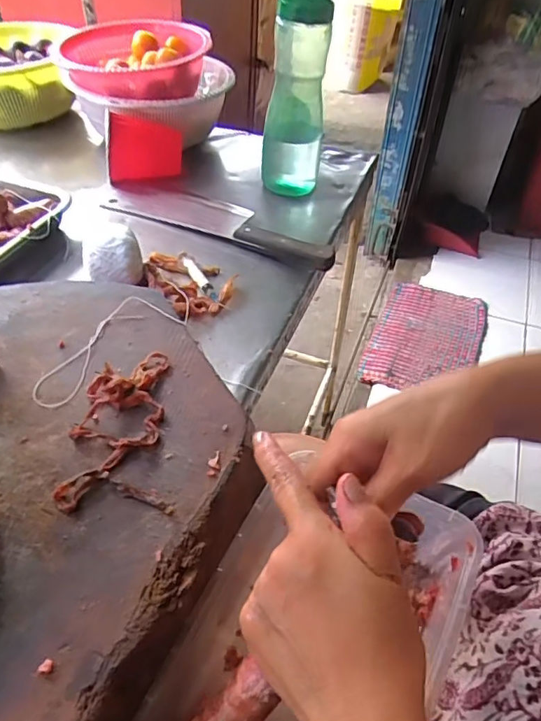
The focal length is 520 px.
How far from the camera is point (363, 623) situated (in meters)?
0.235

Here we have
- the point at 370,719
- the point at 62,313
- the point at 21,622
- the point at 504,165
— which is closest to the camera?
the point at 370,719

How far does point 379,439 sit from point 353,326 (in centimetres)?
148.0

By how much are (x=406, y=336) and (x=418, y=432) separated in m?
1.334

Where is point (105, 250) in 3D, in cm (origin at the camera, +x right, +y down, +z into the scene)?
(-18.5, -12.3, 59.4)

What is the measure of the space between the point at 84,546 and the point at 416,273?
1.740 metres

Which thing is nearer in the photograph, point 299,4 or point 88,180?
point 299,4

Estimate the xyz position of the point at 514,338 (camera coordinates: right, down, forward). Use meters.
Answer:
(0.763, -0.067, 1.607)

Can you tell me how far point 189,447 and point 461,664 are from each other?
0.763 feet

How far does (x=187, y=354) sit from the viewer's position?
17.23 inches

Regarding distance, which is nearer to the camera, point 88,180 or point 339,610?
point 339,610

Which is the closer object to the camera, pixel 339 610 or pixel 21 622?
pixel 339 610

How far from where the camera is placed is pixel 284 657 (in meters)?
0.249

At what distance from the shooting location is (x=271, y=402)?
1455mm

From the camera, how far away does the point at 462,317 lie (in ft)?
5.358

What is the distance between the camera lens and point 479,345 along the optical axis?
1.568 m

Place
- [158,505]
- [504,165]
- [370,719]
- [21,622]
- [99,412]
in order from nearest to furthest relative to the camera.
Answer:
[370,719]
[21,622]
[158,505]
[99,412]
[504,165]

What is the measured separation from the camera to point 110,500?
33.6cm

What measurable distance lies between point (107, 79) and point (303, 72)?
0.289m

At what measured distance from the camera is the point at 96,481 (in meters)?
0.342

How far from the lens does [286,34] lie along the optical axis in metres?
0.685

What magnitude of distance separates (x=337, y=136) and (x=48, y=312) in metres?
2.218

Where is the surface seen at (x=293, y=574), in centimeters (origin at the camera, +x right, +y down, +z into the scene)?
(1.1, 10.4, 24.8)
